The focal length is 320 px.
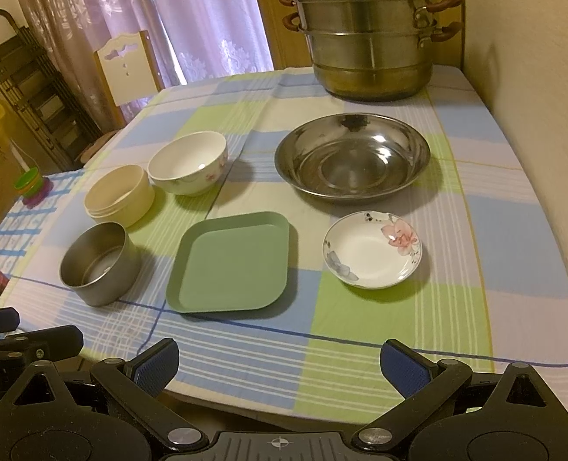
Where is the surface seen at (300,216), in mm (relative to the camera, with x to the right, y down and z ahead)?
(20, -18, 411)

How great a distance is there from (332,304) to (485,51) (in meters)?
0.63

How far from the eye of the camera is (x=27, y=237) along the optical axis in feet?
3.46

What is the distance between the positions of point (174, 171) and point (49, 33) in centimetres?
226.7

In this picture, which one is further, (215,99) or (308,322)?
(215,99)

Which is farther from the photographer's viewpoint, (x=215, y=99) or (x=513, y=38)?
(x=215, y=99)

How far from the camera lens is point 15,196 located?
1.36 meters

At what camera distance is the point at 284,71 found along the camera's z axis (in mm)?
804

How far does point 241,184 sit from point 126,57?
1.48 metres

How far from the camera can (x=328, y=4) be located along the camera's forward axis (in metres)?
0.48

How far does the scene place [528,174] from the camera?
15.67 inches

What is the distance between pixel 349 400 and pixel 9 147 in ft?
7.47

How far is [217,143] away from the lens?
487 millimetres

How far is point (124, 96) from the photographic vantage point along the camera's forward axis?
5.134 ft

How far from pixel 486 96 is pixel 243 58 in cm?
143.4

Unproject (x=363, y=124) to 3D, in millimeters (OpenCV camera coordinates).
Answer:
(125, -171, 491)

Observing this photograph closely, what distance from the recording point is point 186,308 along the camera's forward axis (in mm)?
342

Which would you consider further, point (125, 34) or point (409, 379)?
point (125, 34)

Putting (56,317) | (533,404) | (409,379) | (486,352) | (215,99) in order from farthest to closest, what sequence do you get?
(215,99) → (56,317) → (486,352) → (409,379) → (533,404)

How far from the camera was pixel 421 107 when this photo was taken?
56.0 cm

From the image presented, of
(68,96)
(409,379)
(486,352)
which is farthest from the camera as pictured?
(68,96)

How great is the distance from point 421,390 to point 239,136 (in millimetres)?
579

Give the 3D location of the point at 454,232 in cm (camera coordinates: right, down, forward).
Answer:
(19.9, -0.2, 34.6)
